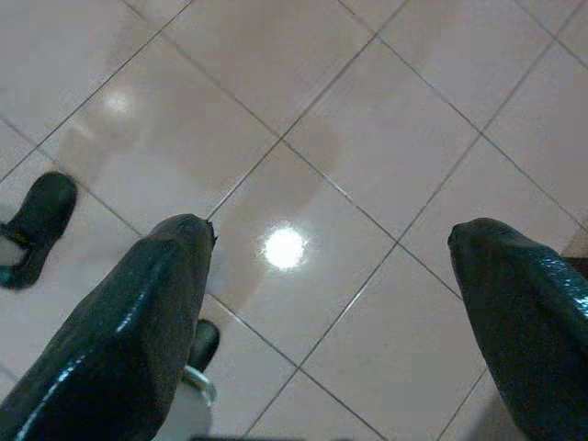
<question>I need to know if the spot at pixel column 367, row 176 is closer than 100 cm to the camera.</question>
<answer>yes</answer>
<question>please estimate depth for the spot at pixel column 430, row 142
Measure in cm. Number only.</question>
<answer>74.5</answer>
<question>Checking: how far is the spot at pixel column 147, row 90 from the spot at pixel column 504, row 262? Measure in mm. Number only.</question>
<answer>678</answer>
